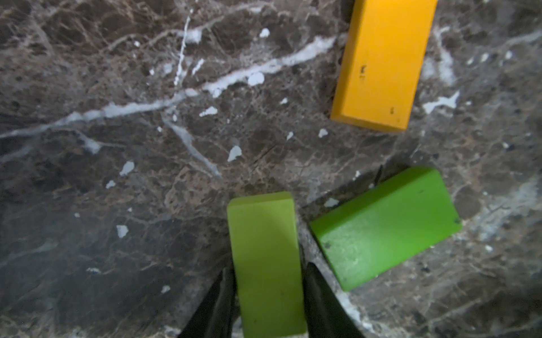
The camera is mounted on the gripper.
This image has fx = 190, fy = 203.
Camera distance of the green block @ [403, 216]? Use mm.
83 millimeters

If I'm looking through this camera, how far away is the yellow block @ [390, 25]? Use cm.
7.8 centimeters

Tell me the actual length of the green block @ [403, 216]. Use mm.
59 millimeters

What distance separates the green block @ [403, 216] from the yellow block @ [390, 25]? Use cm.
7.6 centimeters

